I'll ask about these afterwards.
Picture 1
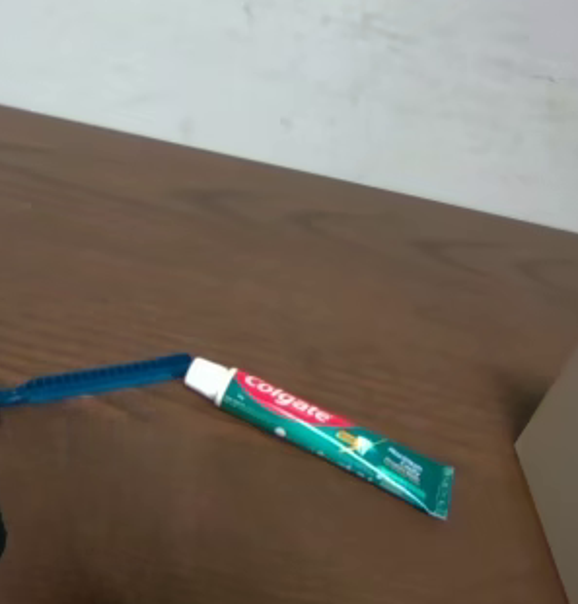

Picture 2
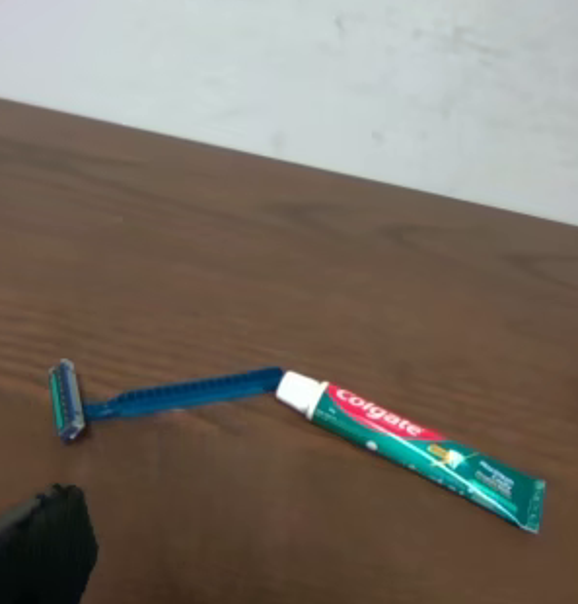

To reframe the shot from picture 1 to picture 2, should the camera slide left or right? Left.
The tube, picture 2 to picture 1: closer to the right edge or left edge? Left edge.
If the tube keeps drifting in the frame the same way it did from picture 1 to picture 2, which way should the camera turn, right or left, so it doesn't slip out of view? Right.
